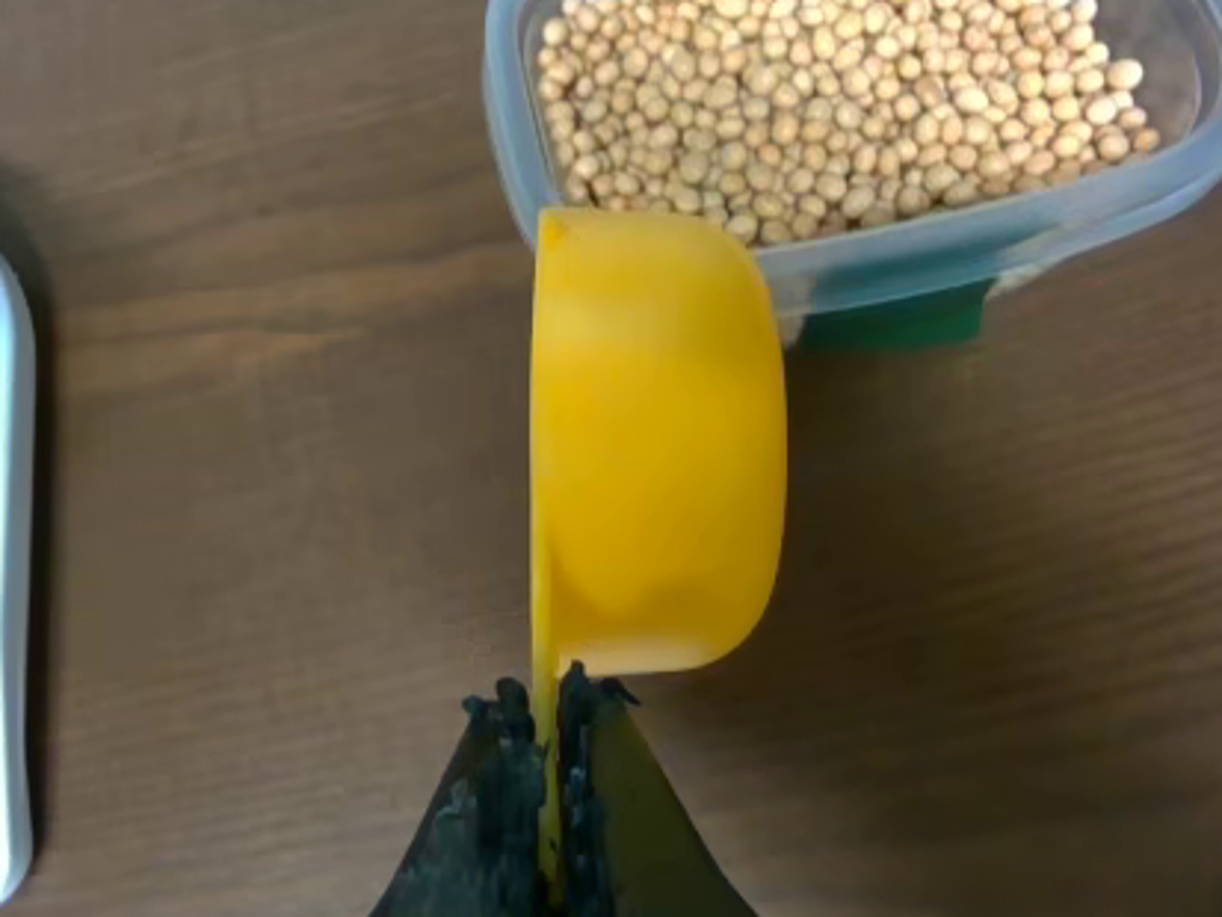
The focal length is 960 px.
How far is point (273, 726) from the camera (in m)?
0.24
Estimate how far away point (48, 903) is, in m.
0.24
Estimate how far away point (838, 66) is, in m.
0.23
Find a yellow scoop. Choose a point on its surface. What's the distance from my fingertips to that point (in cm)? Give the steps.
Where the fingertips would meet: pixel (520, 788), depth ≈ 9.5 cm
Yellow scoop: pixel (661, 427), depth ≈ 10.7 cm
Ahead = object depth - fingertip depth = 10.7 - 9.5 = 1.2 cm
Right of the fingertips ≈ 1.6 cm
Down from the fingertips ≈ -3.6 cm
Straight-line distance = sqrt(ahead^2 + right^2 + down^2) = sqrt(1.2^2 + 1.6^2 + (-3.6)^2) = 4.1 cm
